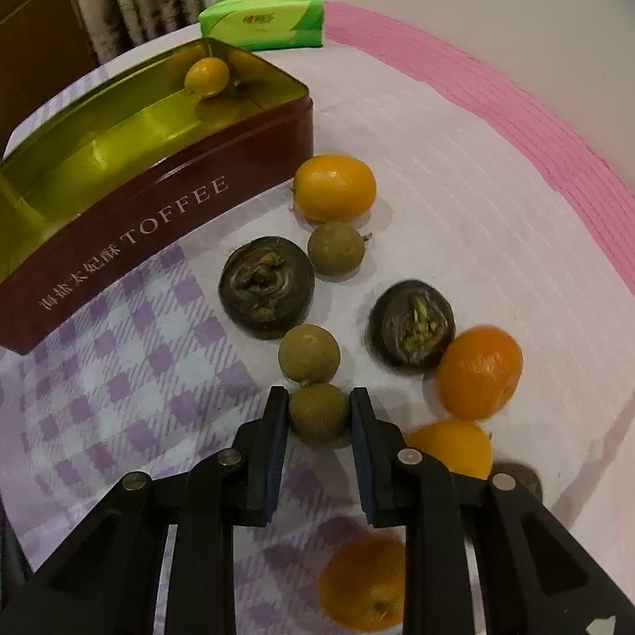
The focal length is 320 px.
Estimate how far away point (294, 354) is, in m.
0.114
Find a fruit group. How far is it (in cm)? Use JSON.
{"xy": [480, 367], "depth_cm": 10.0}
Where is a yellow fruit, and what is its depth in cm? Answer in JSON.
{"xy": [332, 186], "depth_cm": 13.3}
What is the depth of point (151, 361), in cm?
13.0
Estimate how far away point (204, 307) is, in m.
0.140
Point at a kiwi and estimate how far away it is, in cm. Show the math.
Position in the image: (318, 408)
Opposite edges: (290, 418), (347, 409)
Span in the image = sqrt((347 - 290)**2 + (418 - 409)**2) = 58 px
Physical span ~ 2.1 cm
Depth = focal length * physical span / span in the image = 320 * 2.1 / 58 = 11.6 cm
